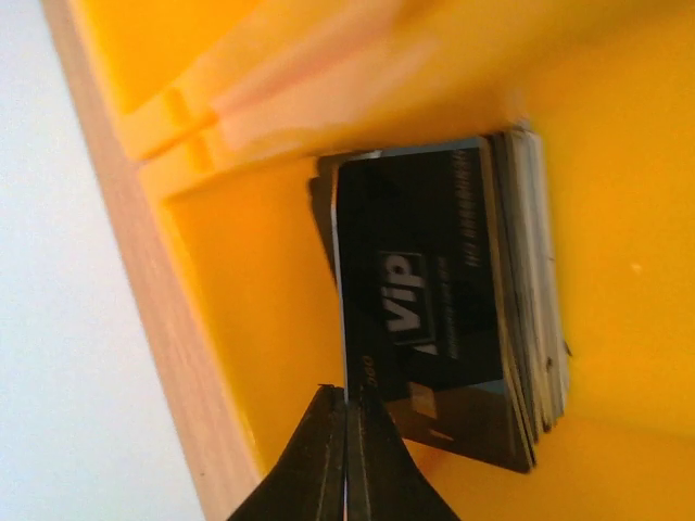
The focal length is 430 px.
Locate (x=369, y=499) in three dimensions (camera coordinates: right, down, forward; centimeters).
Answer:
(0.3, 3.1, 5.3)

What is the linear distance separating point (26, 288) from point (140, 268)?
0.280 ft

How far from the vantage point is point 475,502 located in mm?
110

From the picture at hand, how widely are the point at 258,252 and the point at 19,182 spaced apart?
0.985 ft

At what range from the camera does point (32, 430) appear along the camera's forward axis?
1.164 feet

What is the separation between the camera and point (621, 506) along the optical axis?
0.331 feet

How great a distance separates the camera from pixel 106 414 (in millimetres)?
400

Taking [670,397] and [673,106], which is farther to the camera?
[670,397]

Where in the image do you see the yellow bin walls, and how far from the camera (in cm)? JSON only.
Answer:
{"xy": [273, 327], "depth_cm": 12.8}

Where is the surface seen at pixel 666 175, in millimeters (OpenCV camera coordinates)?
(73, -19, 96)

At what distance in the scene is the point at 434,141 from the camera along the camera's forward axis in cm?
9.7

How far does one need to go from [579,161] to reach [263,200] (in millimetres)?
84

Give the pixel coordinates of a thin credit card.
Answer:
(344, 305)

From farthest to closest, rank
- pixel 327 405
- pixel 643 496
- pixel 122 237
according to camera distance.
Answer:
pixel 122 237 > pixel 643 496 > pixel 327 405

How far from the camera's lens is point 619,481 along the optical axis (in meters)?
0.11

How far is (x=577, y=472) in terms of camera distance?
11.0cm

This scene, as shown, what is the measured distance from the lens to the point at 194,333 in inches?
12.81

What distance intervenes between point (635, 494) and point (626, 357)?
0.03 m

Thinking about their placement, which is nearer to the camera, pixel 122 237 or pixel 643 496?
pixel 643 496
